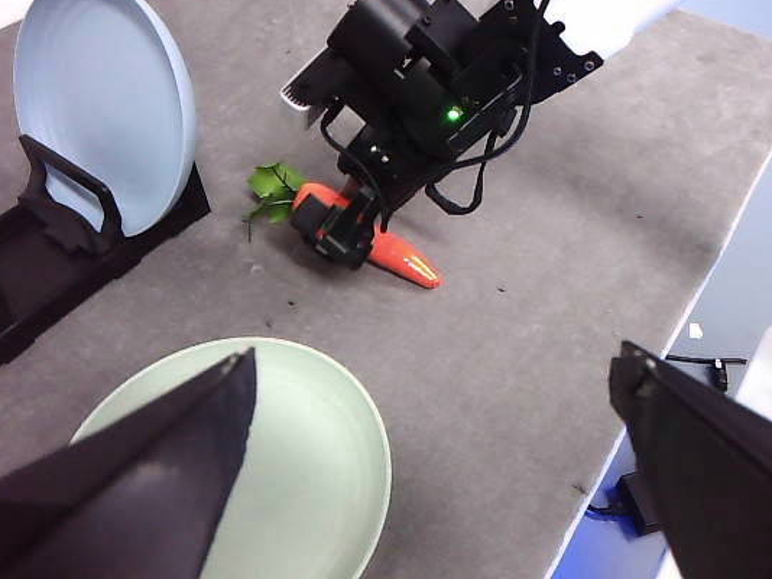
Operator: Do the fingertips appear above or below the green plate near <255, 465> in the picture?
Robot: Above.
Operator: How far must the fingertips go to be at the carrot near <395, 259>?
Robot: Around 38.6 centimeters.
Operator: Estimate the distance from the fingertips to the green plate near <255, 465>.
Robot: Around 33.1 centimeters.
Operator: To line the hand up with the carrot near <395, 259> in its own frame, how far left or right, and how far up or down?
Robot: Left 3.3 centimeters and down 12.8 centimeters.
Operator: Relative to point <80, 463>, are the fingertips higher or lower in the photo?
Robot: Higher.
